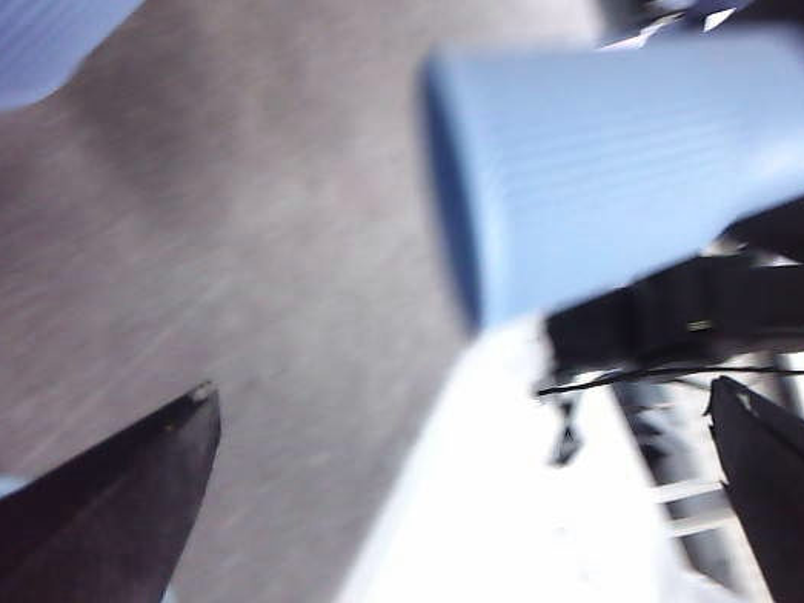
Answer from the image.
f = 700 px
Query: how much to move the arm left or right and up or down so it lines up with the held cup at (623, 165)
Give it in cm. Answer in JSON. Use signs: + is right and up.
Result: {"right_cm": 3, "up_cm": 4}
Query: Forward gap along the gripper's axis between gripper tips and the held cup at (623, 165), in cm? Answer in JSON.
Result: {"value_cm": 3}
